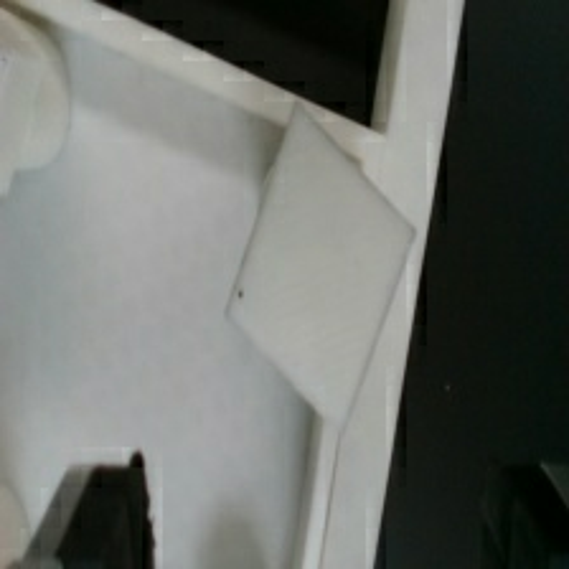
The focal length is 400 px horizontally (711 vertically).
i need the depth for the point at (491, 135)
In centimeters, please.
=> Roughly 17.5 cm from the viewpoint.
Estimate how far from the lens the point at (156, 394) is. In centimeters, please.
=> Roughly 17.9 cm.
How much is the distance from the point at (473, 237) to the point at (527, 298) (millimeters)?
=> Looks like 30 mm.
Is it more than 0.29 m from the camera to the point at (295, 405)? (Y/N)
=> N.
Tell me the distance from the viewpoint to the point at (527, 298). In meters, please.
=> Depth: 0.182 m.
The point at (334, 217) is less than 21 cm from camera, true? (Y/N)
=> Y.
